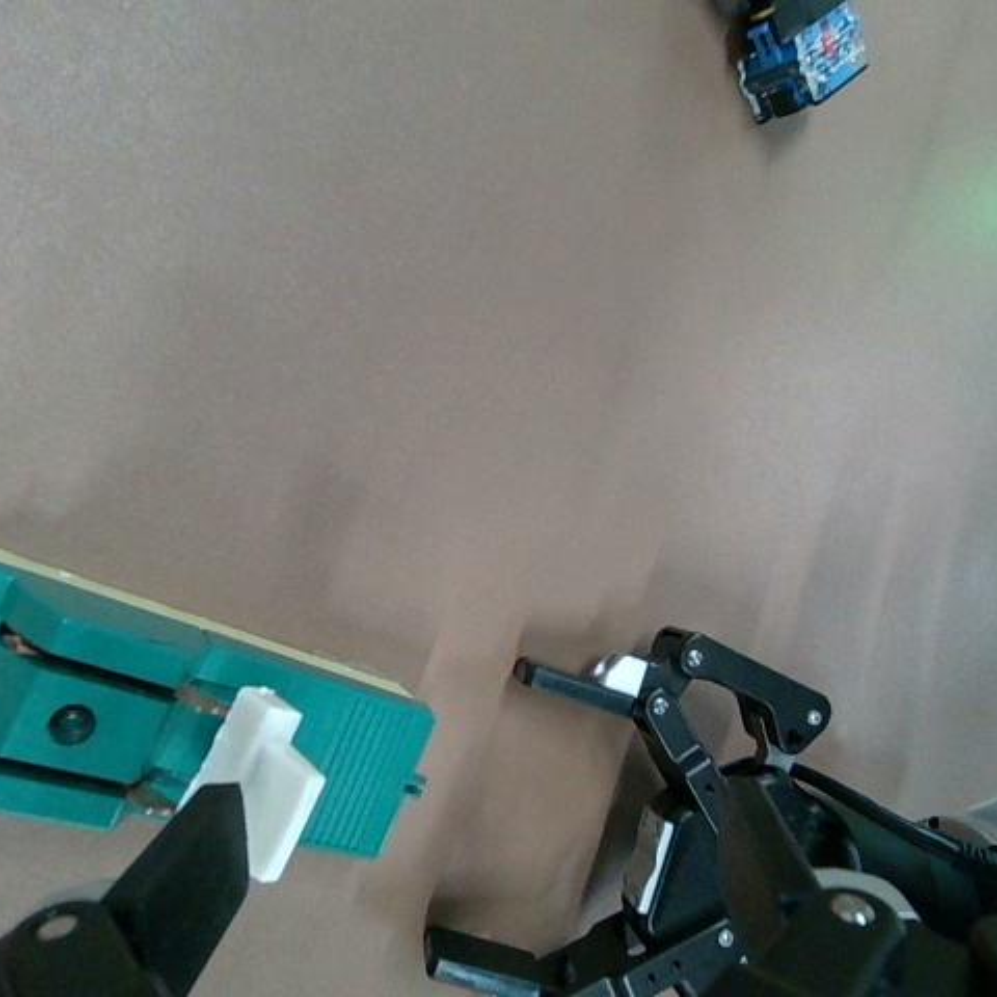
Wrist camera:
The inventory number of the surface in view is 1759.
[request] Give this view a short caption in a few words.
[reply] Robot gripper beside a teal device
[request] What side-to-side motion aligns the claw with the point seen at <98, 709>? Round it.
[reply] Looks like 8 cm to the left.
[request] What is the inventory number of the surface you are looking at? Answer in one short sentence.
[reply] The surface's inventory number is 1759.
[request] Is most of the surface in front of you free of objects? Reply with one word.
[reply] Yes
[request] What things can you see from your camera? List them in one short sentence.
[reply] I can see a teal device with a white piece on it, a black robotic gripper with a cable, a small blue object, and black fingers at the bottom edge.
